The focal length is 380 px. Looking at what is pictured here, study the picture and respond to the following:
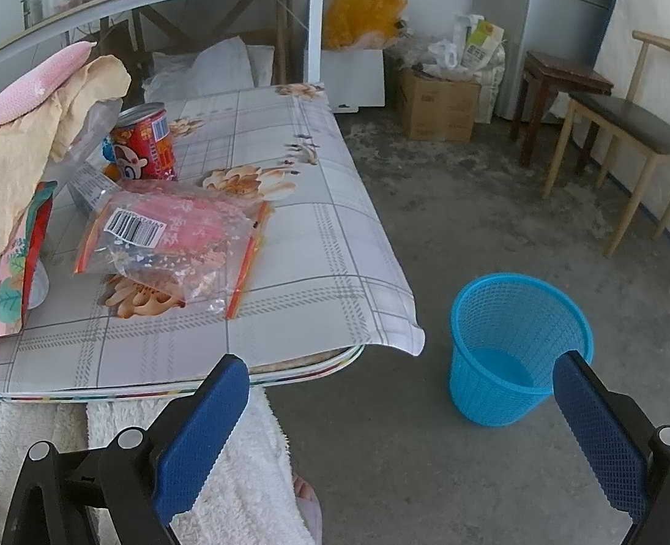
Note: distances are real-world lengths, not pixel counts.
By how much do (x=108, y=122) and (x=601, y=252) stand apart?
4.146 ft

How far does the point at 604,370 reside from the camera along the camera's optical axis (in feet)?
2.269

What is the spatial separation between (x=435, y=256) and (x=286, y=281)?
780 millimetres

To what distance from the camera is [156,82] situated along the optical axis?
1095 mm

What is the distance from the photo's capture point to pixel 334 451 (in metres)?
0.636

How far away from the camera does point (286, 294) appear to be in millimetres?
265

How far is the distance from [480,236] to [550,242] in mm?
233

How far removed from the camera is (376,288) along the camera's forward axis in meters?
0.280

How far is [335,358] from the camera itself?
0.229 metres

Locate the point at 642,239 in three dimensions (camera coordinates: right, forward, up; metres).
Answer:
(1.092, 1.020, 0.111)

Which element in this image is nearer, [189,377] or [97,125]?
[189,377]

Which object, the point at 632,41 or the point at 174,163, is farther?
the point at 632,41

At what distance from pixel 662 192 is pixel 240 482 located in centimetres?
160.1

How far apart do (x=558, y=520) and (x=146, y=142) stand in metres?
0.829

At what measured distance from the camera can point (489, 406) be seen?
0.569 meters

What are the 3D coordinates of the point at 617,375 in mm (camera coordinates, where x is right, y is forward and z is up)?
(647, 679, -255)

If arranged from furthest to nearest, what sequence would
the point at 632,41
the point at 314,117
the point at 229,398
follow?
1. the point at 632,41
2. the point at 314,117
3. the point at 229,398

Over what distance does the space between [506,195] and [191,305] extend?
1206mm

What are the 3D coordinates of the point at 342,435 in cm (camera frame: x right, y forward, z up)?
(0.6, 65.6, -30.2)

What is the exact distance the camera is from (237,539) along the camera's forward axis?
180 mm

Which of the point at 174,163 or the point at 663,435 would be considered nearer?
the point at 663,435

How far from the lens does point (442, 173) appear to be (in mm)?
1296

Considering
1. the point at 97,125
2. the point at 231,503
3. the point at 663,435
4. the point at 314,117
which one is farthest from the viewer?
the point at 314,117
